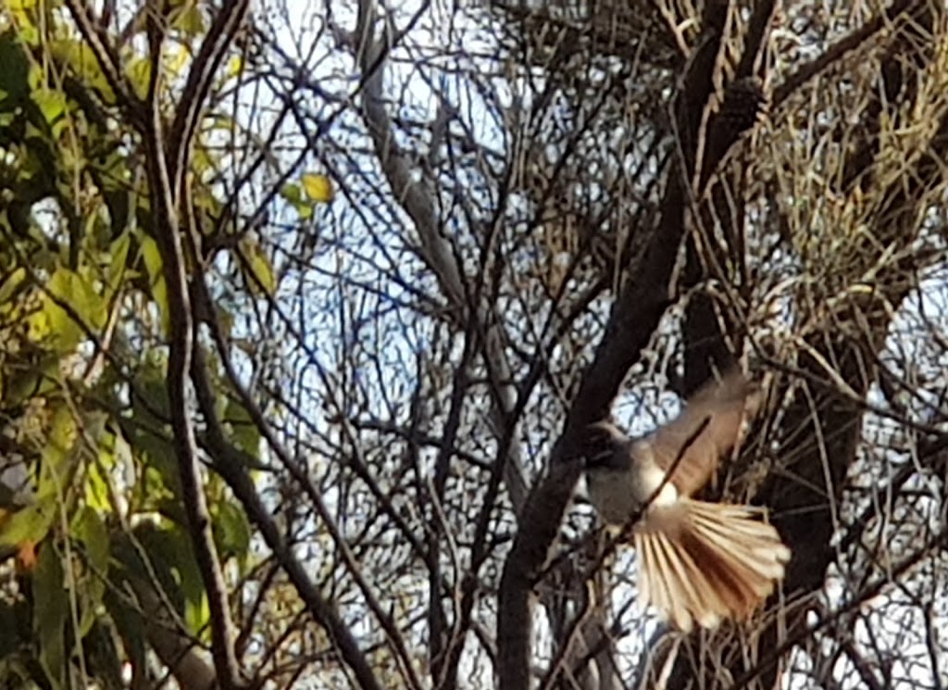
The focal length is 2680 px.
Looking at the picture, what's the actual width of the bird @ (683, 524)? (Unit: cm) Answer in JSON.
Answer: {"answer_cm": 10}
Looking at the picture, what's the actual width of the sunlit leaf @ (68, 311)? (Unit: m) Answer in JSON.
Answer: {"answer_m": 0.04}
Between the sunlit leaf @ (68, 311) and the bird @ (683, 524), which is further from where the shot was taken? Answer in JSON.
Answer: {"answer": "bird"}
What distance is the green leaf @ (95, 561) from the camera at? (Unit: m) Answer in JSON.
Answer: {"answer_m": 1.46}
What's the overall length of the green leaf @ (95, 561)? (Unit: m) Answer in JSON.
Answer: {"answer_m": 0.07}
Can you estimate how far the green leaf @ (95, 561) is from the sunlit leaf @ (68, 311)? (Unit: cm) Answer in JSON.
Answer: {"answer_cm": 14}
